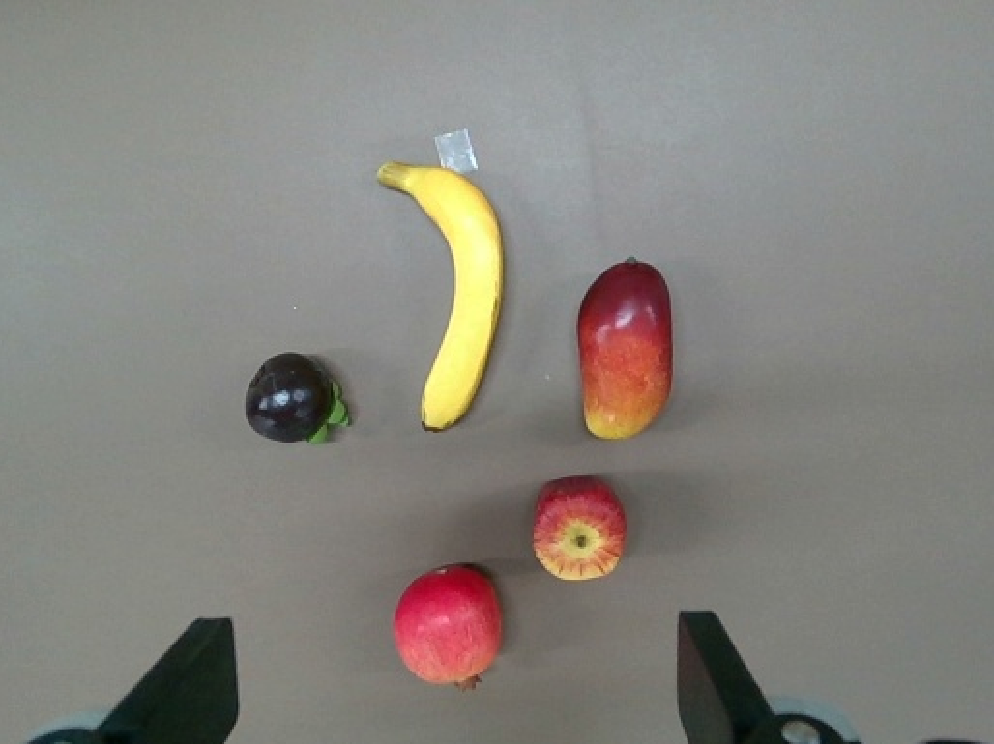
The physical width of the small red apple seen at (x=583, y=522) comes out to 0.061 meters.
